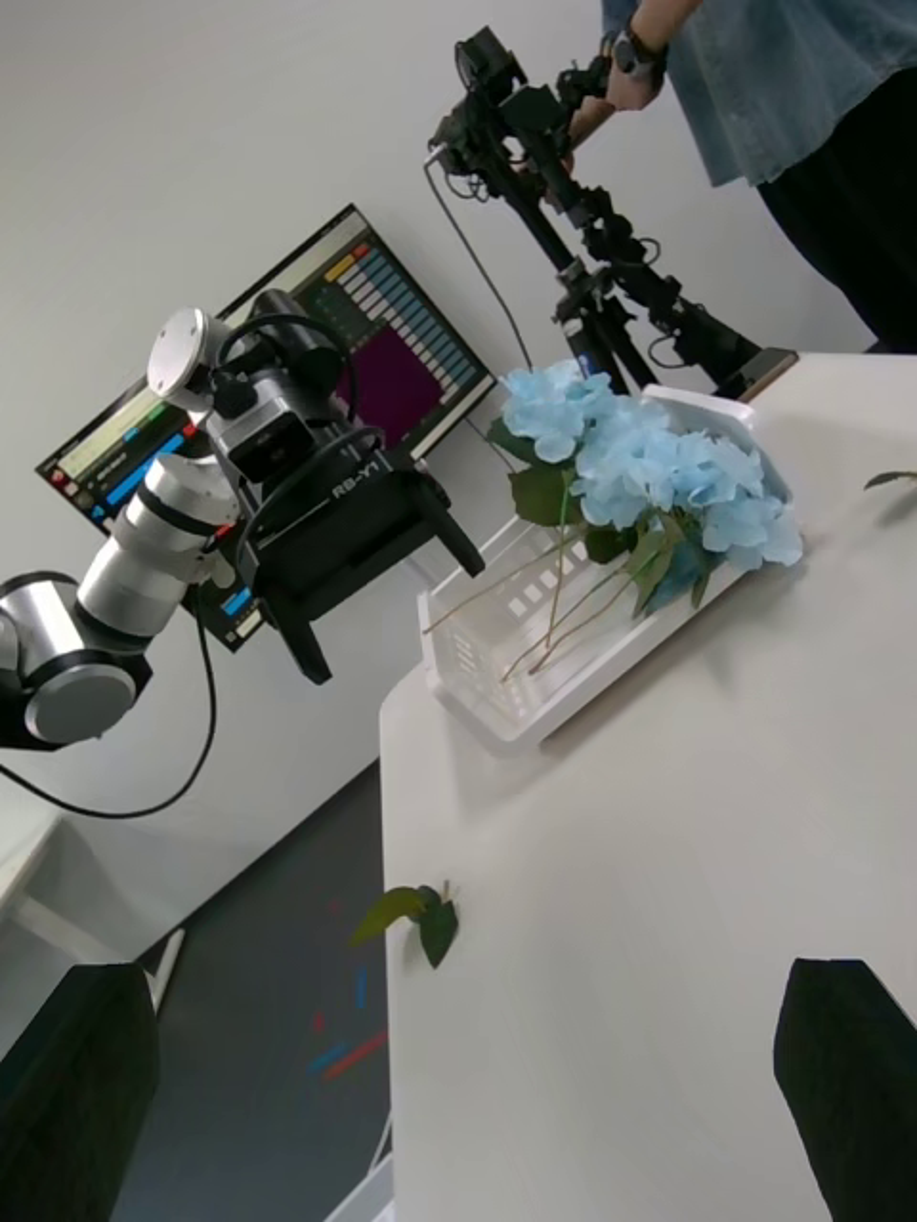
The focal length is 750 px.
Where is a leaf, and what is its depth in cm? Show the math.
Pixel: (438, 930)
Edges: (436, 907), (443, 962)
Apparent size = √((443 − 436)² + (962 − 907)²) = 55 px
Real size ≈ 4.4 cm
Distance = focal length × real size ÷ apparent size = 750 × 4.4 ÷ 55 = 60.0 cm
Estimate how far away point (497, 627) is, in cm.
91.2
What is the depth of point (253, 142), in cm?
212.1
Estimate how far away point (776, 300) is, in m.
2.353
